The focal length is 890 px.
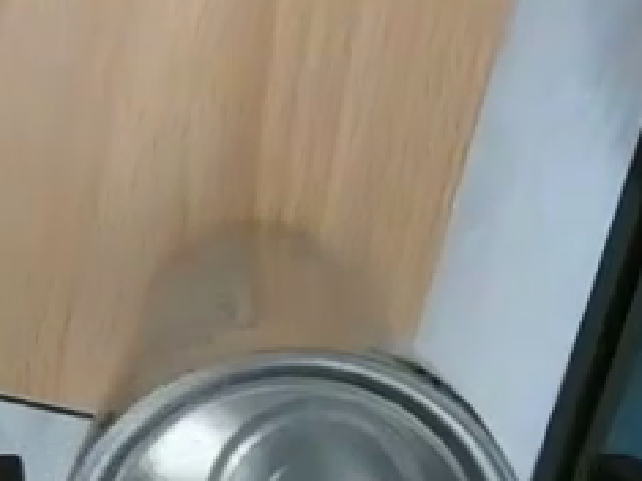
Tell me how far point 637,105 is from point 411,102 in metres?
0.091

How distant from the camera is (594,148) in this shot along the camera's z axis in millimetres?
282

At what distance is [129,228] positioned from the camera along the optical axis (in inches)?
8.79

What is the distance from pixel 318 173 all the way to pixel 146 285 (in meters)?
0.052

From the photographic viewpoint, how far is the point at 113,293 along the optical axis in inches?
8.81

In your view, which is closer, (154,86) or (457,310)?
(154,86)

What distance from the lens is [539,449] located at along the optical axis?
0.291 metres

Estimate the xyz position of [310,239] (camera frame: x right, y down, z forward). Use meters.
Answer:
(-0.003, 0.000, 0.228)

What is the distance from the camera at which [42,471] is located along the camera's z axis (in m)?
0.273

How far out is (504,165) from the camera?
0.279m

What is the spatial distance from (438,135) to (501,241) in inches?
2.60

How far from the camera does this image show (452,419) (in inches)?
4.54

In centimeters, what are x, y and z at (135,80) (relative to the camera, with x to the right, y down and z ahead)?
(-4.6, -3.9, 22.0)

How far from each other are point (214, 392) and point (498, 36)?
0.148 metres

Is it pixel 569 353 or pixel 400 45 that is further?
pixel 569 353

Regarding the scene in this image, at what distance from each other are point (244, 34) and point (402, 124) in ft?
0.147

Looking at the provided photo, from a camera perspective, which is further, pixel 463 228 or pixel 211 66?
pixel 463 228

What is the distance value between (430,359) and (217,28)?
0.409ft

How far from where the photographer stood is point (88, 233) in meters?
0.222

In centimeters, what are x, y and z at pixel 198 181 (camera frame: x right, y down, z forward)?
(-3.1, -1.5, 22.4)

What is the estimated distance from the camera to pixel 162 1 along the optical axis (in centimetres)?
21.8
